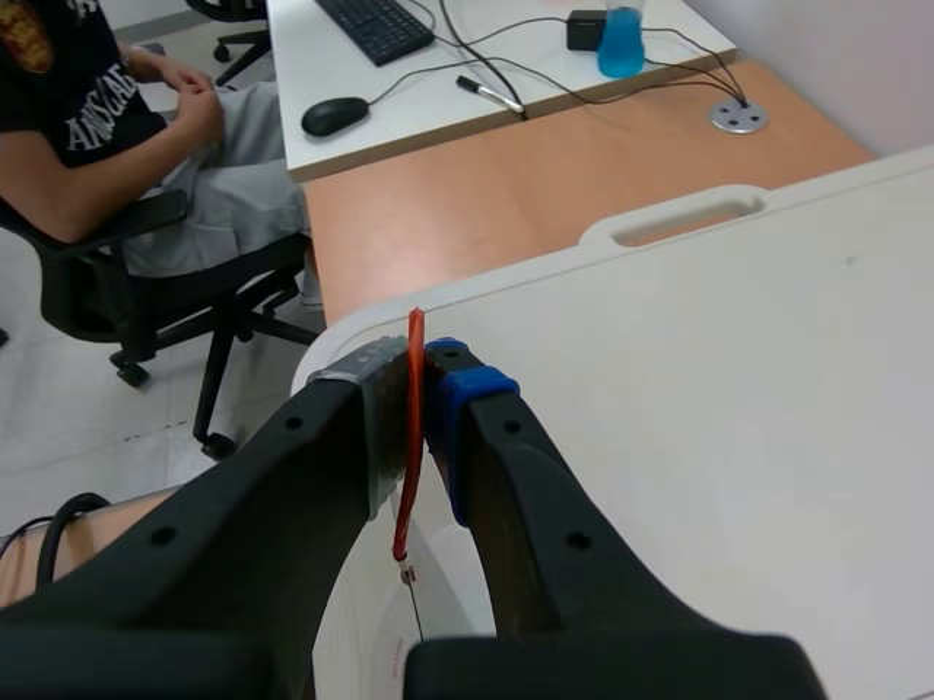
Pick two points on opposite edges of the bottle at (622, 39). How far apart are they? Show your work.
Actual span ≈ 5.4 cm
Edges: (603, 39), (641, 39)
Span in pixels = 641 − 603 = 38 px
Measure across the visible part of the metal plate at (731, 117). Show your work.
Actual span ≈ 7.3 cm
Edges: (711, 116), (768, 116)
Span in pixels = 768 − 711 = 57 px
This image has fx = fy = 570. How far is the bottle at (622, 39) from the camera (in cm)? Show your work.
Depth = focal length × actual span / span in pixels = 570 × 5.4 / 38 = 81.0 cm
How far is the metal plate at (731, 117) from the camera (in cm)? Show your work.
Depth = focal length × actual span / span in pixels = 570 × 7.3 / 57 = 73.0 cm
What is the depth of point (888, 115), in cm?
65.8
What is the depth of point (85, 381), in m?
1.558
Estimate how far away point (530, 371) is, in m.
0.325
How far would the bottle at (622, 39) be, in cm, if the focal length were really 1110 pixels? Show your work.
Depth = focal length × actual span / span in pixels = 1110 × 5.4 / 38 = 157.7 cm
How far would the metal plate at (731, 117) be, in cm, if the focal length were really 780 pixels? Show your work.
Depth = focal length × actual span / span in pixels = 780 × 7.3 / 57 = 99.9 cm
